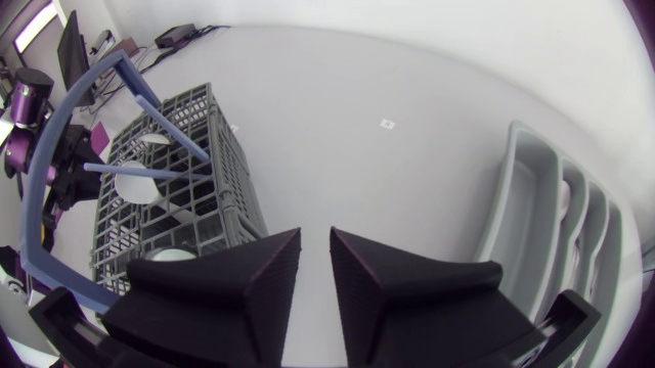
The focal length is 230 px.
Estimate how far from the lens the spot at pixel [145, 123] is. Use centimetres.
20.3 centimetres
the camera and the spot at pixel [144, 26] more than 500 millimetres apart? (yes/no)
Yes
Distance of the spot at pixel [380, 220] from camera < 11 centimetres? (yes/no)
No
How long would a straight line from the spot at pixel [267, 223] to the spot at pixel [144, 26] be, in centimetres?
173.9 centimetres
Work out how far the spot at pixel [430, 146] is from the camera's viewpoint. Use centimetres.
28.0 centimetres
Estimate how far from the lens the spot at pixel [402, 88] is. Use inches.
13.8 inches
